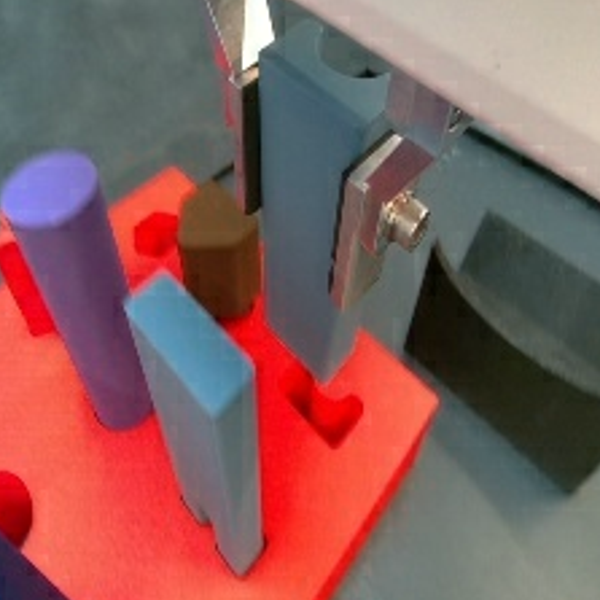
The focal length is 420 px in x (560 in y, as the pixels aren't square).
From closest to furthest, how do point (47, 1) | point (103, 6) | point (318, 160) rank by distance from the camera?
point (318, 160) < point (47, 1) < point (103, 6)

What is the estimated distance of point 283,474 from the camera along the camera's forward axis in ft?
0.65

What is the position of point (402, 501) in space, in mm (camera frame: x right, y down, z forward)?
(60, 89, 247)

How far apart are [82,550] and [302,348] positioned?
118 millimetres

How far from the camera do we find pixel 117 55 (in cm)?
34.2

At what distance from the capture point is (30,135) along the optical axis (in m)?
0.30

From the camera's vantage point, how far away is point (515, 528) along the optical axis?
242 mm

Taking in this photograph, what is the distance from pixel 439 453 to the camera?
0.26 m

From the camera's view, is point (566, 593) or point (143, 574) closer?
point (143, 574)

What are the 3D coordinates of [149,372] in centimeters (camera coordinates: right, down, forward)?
(-4.7, 1.7, 12.9)

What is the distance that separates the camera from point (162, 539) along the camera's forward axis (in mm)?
180

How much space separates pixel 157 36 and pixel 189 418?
1.072 feet

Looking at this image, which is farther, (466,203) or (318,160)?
(466,203)

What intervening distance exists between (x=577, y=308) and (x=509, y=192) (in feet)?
0.43

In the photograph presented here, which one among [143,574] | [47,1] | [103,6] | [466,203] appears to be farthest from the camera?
[466,203]

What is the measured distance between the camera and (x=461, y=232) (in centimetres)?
37.4

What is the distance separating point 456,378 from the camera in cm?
28.1

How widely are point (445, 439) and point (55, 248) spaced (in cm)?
23.3

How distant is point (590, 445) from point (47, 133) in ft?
1.28

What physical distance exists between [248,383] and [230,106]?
0.07 meters

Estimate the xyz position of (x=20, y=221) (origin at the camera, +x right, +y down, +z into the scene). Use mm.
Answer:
(-92, -19, 133)

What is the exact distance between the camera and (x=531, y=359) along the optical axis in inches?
9.26

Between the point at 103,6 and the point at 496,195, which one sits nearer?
the point at 103,6
